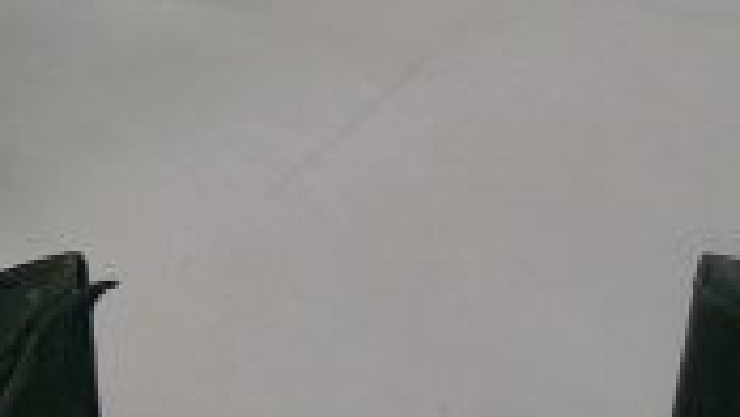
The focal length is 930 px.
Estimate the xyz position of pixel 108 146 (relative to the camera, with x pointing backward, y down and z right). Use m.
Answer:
(-0.270, -0.018, -0.077)

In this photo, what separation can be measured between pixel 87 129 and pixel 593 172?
0.148 meters

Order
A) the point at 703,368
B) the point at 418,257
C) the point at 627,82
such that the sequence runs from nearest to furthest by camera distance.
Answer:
the point at 703,368, the point at 418,257, the point at 627,82

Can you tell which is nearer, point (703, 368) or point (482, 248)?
point (703, 368)

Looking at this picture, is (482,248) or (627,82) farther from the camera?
(627,82)

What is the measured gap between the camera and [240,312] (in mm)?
207

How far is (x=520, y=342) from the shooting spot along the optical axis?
192 millimetres

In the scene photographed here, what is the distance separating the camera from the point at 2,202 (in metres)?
0.253

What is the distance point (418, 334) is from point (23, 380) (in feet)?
0.420

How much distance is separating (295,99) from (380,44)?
0.128 feet

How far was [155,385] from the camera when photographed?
0.191 meters

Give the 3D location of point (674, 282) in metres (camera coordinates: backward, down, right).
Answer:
(-0.202, 0.016, 0.065)

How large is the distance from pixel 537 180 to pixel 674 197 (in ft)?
0.106

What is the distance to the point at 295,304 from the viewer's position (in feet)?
0.682

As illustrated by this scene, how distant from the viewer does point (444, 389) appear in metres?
0.184

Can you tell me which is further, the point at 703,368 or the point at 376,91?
the point at 376,91

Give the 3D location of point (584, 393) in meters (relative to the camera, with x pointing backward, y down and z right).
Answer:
(-0.179, 0.036, 0.041)

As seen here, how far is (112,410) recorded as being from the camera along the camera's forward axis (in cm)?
18.7

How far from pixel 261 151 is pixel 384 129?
0.114 ft

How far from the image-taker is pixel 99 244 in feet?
0.762

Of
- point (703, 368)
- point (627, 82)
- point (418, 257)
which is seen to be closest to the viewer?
point (703, 368)

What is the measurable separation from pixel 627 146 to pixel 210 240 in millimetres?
109

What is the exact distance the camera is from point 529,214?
22.6 cm
